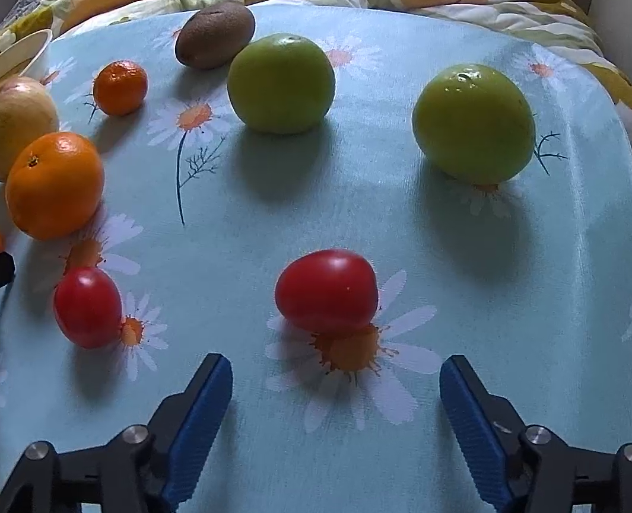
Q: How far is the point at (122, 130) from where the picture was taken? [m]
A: 0.201 meters
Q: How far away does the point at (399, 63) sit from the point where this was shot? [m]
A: 0.209 meters
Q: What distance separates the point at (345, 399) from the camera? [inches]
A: 4.8 inches
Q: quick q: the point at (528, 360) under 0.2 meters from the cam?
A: yep
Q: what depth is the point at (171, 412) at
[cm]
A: 8.1 centimeters
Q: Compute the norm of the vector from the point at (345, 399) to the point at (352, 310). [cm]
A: 3.4 centimeters
